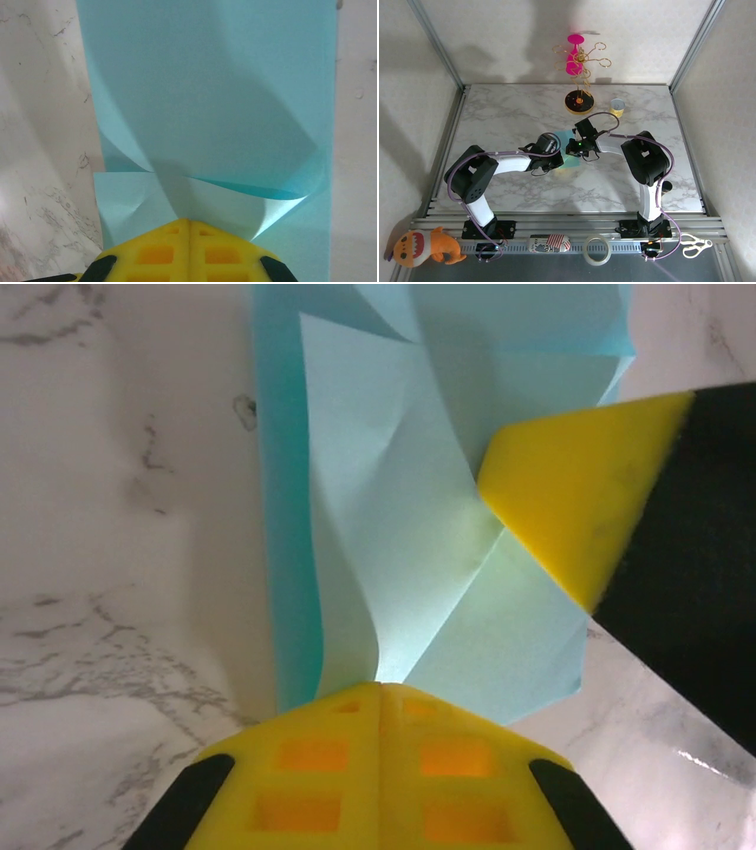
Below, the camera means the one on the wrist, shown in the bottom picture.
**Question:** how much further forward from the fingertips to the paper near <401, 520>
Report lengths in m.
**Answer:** 0.016m.

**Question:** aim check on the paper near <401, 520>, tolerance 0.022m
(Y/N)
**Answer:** N.

